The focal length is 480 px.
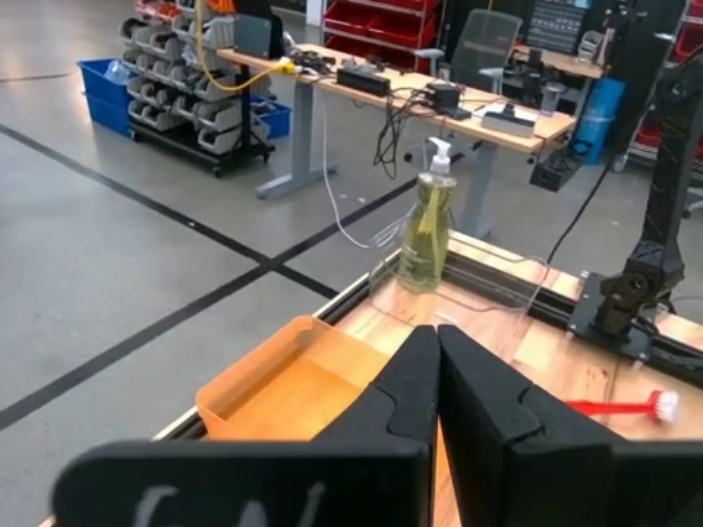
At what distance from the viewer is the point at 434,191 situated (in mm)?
694

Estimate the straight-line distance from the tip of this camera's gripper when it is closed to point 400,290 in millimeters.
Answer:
671

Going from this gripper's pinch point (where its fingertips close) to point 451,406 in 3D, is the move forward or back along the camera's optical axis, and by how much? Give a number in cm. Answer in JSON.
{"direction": "back", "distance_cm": 2.2}

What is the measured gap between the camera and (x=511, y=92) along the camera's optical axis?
2.339 meters

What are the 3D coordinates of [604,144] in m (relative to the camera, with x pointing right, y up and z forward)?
(2.129, 1.008, 3.801)

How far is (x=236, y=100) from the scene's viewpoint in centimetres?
296.9

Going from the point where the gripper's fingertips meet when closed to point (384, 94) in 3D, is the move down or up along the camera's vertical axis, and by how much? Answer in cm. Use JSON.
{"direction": "up", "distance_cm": 78.8}

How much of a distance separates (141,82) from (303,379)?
318.1cm

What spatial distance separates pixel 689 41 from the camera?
3.541m

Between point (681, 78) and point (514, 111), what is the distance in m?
1.615

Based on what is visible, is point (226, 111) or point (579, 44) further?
point (579, 44)

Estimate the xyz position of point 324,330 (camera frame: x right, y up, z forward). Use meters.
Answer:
(-0.033, -0.086, 0.620)

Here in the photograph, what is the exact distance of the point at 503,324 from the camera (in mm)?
743

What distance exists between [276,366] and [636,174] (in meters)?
4.327

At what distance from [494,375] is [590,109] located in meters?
4.297

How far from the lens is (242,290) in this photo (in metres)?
2.149

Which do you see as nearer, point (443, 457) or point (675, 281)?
point (443, 457)

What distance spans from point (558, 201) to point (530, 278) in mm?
2785

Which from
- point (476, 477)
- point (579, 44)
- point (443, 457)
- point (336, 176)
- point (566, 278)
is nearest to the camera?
point (476, 477)

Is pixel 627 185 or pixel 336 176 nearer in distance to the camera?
pixel 336 176

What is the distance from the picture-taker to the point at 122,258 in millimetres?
2278

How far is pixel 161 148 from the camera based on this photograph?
338.6 centimetres

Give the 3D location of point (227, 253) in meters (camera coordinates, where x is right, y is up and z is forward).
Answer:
(-0.598, 0.047, 2.389)

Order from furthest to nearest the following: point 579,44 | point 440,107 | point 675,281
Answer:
point 579,44, point 440,107, point 675,281

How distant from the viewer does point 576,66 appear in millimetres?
3556

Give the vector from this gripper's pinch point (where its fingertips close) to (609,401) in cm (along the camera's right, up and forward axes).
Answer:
(33.7, -17.2, 51.3)

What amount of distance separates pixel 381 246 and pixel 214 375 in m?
1.079
